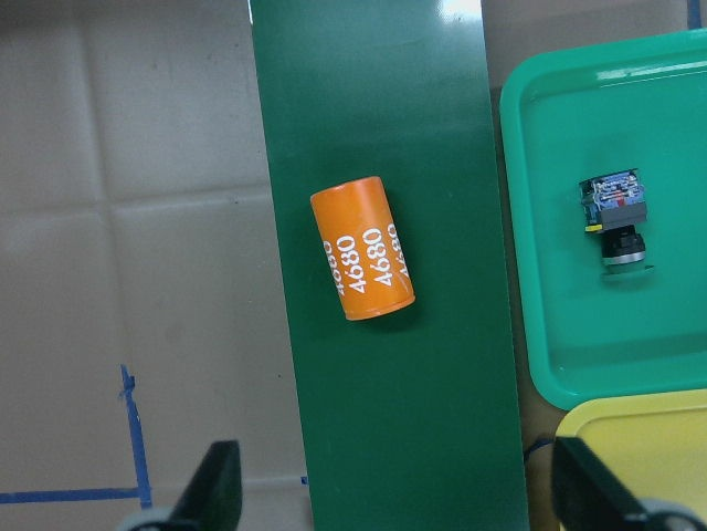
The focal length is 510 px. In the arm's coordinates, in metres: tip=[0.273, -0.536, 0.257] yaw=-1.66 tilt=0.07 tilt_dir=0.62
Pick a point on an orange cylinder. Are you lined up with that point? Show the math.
Orange cylinder: at (351, 210)
Going straight down, the gripper lands at: (387, 341)
Error right in the picture ≈ -0.020 m
Error up in the picture ≈ 0.086 m
Picture right, in the arm's axes = (cos(yaw), sin(yaw)) = (cos(-1.66), sin(-1.66)) = (-0.089, -0.996)
Picture up, in the arm's axes = (-sin(yaw), cos(yaw)) = (0.996, -0.089)
Move = error right × picture right + error up × picture up = -0.020 × (-0.089, -0.996) + 0.086 × (0.996, -0.089) = (0.087, 0.012) m
Goal = tip + move = (0.273, -0.536) + (0.087, 0.012) = (0.360, -0.524) m
Length of the move = √(0.087² + 0.012²) = 0.088 m
Lined up (within 0.02 m)? 0.088 ≥ 0.02, so no
